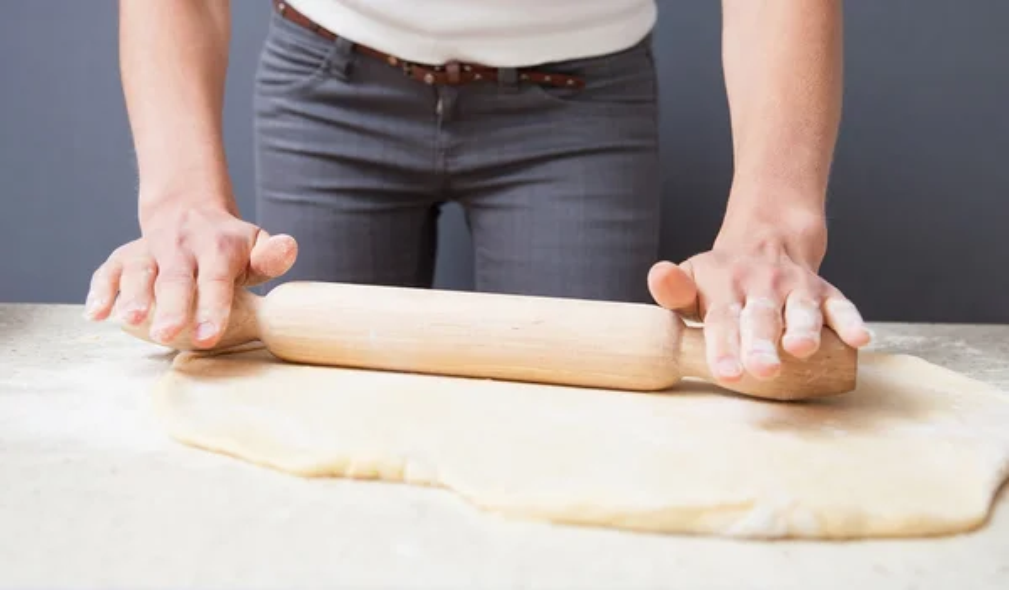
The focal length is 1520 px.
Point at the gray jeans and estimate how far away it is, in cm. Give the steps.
Pixel: (466, 155)
Endpoints: (258, 142), (658, 195)
Apparent size = √((658 − 258)² + (195 − 142)²) = 403 px
Physical size ≈ 32.7 cm
Distance = focal length × physical size / apparent size = 1520 × 32.7 / 403 = 123.3 cm
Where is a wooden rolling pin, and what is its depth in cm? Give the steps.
Pixel: (503, 338)
Endpoints: (125, 328), (851, 368)
Apparent size = √((851 − 125)² + (368 − 328)²) = 727 px
Physical size ≈ 44.9 cm
Distance = focal length × physical size / apparent size = 1520 × 44.9 / 727 = 93.9 cm
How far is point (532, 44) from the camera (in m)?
1.199
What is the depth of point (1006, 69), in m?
1.537
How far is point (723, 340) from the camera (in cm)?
89.0
